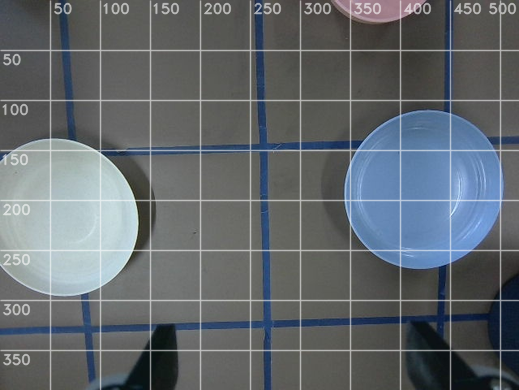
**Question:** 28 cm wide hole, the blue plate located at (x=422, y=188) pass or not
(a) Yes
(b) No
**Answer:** a

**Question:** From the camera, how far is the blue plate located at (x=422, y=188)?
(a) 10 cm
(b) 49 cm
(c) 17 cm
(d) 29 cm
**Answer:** b

